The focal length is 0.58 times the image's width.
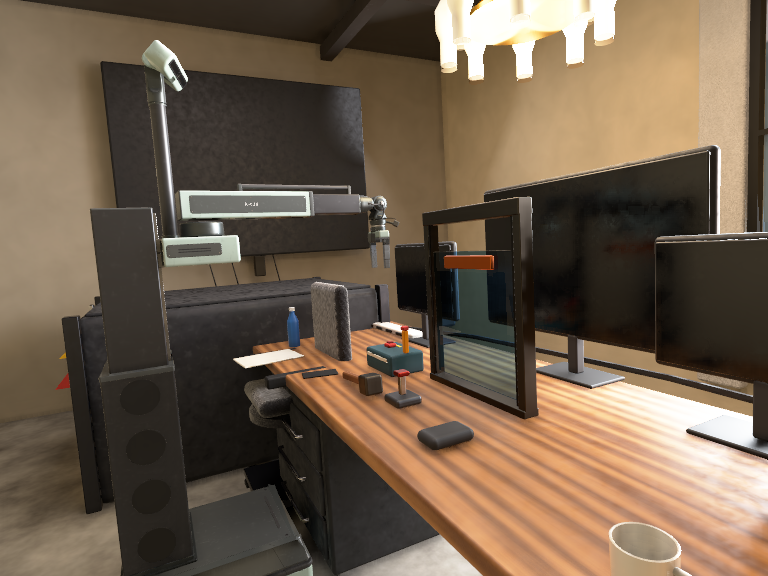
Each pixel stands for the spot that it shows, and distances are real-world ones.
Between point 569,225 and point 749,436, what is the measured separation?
0.833 metres

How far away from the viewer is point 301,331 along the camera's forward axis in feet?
9.101

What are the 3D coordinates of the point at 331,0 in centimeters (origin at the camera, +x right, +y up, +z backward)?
(-44.7, 244.7, -390.4)

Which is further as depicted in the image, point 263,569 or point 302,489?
point 302,489

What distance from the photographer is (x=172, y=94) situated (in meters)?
3.948

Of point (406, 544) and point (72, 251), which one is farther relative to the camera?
point (72, 251)

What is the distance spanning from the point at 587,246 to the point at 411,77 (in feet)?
14.018

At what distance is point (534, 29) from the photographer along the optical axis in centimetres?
192.9

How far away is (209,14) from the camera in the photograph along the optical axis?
4.014 metres

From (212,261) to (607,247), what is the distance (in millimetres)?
1308

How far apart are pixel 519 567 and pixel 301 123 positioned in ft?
14.320

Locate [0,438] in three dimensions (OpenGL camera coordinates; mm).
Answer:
(-2840, -1114, -3397)

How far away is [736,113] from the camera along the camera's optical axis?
2.672 m

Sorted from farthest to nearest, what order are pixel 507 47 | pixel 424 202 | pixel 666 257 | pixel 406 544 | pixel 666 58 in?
pixel 424 202
pixel 507 47
pixel 666 58
pixel 406 544
pixel 666 257

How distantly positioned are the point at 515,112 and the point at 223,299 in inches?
129.39

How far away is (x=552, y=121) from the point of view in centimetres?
399.4

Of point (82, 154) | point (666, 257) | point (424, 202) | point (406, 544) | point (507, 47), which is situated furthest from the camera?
point (424, 202)

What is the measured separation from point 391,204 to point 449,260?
12.073 feet

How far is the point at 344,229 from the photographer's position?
4724 millimetres

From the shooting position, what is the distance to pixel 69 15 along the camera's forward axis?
377.8cm

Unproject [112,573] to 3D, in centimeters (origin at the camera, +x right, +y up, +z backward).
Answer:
(-110.0, -115.6, -185.8)

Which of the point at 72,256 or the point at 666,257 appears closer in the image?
the point at 666,257

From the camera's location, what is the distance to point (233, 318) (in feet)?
8.505
